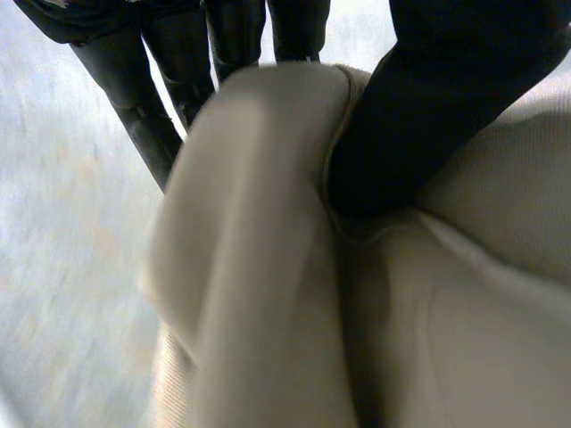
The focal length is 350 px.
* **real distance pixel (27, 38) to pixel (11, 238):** 418 millimetres
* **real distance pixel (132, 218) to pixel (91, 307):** 148 millimetres
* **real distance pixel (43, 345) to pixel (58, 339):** 21 millimetres
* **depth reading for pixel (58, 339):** 504 millimetres
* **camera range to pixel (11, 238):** 549 millimetres
